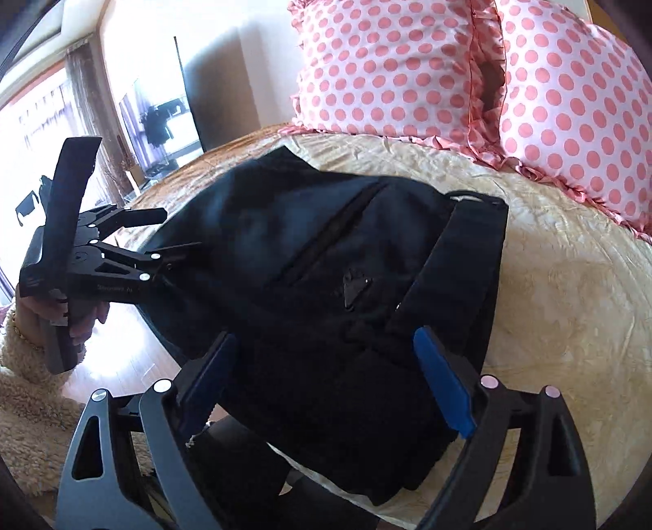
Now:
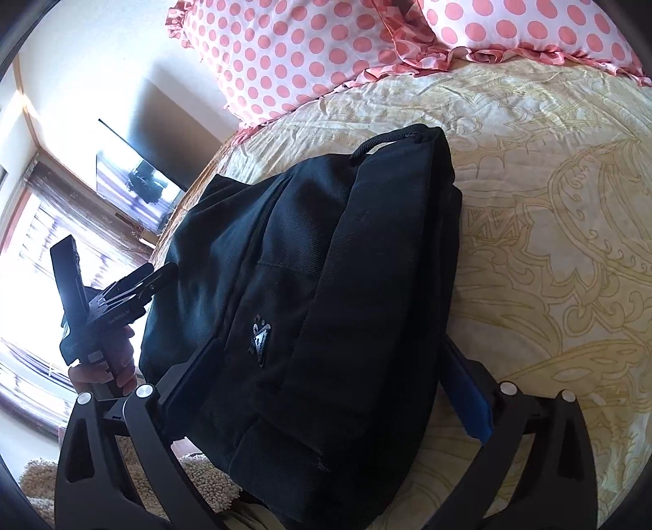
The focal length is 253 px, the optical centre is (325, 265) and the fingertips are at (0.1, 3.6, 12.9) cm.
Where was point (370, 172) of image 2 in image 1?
[464, 210]
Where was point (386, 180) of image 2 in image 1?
[477, 221]
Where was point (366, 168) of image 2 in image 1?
[462, 207]
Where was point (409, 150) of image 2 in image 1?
[491, 210]
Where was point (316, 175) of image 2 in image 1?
[419, 192]
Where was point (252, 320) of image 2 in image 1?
[343, 269]
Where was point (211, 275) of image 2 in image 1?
[276, 219]
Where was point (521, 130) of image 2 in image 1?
[539, 233]
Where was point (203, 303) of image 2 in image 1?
[260, 237]
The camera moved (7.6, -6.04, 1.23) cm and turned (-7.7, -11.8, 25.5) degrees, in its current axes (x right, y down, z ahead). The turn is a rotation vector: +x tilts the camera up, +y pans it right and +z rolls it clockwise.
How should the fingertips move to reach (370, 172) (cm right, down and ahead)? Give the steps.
Match in image 1: (464, 210)
Lens distortion: too large to triangulate
Depth by eye ≈ 12.1 cm
Right of the camera ≈ 2.3 cm
Down from the camera ≈ -4.7 cm
From the fingertips = (right, down, depth) - fingertips = (2.3, -4.7, 12.1) - (0.1, 3.6, 12.9) = (2.2, -8.3, -0.8) cm
Between the fingers? no
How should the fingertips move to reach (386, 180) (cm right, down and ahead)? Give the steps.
Match in image 1: (477, 221)
Lens distortion: too large to triangulate
Depth by eye ≈ 11.2 cm
Right of the camera ≈ 2.9 cm
Down from the camera ≈ -4.0 cm
From the fingertips = (right, down, depth) - fingertips = (2.9, -4.0, 11.2) - (0.1, 3.6, 12.9) = (2.8, -7.6, -1.7) cm
Between the fingers? no
